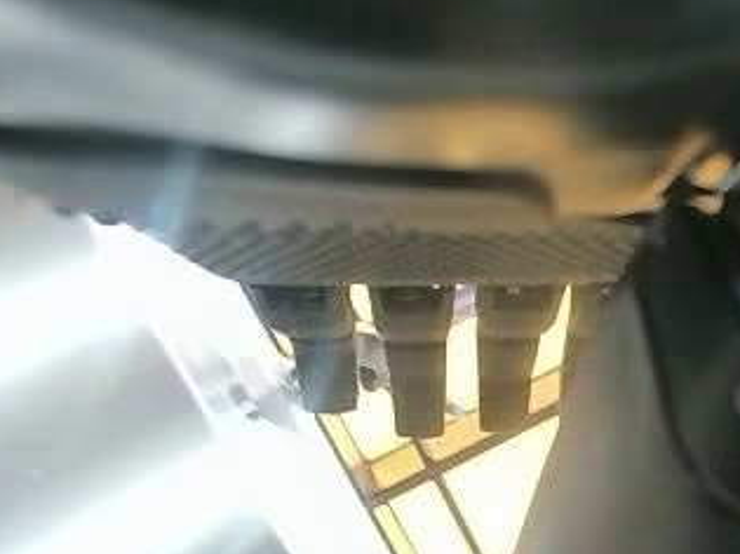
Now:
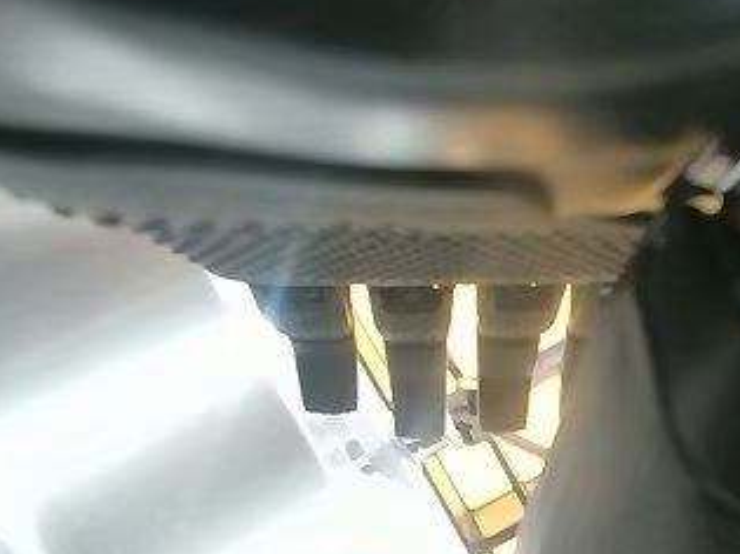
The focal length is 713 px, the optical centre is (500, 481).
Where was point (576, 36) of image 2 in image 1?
on the gripper
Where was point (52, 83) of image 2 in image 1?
on the gripper
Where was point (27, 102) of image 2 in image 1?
on the gripper
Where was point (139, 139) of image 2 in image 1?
on the gripper
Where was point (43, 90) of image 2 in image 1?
on the gripper
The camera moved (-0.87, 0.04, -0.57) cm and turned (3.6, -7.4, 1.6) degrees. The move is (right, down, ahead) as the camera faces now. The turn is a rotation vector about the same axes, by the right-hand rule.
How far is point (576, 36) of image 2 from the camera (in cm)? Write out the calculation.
Same point in image 1: it moves with the camera, so can't triangulate
Estimated depth ≈ 4.5 cm
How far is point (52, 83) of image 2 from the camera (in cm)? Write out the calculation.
Same point in image 1: it moves with the camera, so can't triangulate
Estimated depth ≈ 4.8 cm
